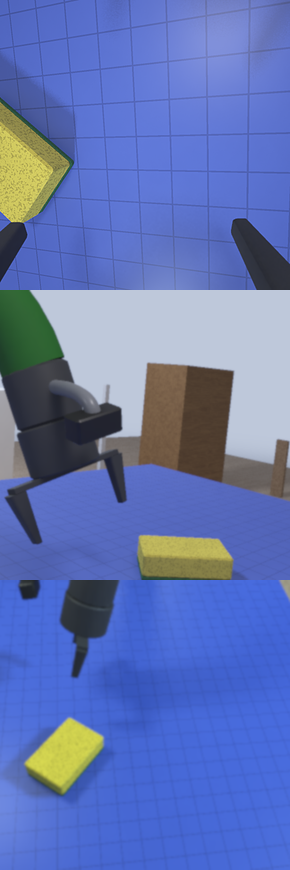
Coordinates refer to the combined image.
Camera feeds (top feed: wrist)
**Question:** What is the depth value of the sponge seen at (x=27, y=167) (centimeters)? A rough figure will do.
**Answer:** 19 cm

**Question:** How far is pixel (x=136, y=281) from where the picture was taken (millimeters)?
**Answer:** 211 mm

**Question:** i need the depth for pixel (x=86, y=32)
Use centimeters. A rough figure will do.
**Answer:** 19 cm

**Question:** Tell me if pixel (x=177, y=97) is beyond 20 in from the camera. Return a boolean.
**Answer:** false

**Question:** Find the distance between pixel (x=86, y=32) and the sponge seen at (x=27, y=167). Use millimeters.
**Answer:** 127 mm

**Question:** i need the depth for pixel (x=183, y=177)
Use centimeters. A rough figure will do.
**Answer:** 19 cm

